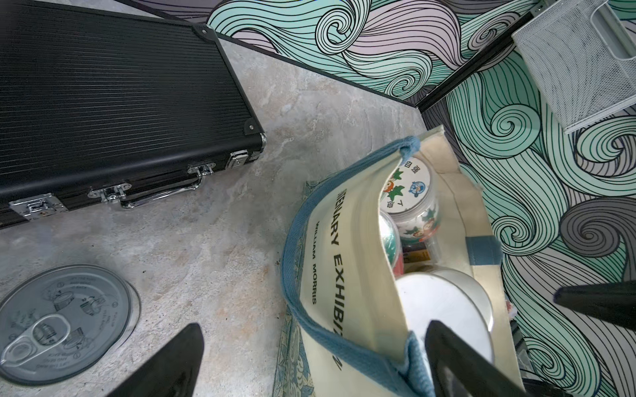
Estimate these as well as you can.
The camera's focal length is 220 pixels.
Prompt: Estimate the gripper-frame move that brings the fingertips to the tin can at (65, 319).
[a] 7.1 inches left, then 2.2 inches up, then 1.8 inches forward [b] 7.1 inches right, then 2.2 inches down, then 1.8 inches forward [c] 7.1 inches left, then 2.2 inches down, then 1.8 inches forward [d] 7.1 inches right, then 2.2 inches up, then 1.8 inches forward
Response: [c] 7.1 inches left, then 2.2 inches down, then 1.8 inches forward

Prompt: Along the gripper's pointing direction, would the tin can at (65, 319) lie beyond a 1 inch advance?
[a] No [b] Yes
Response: [b] Yes

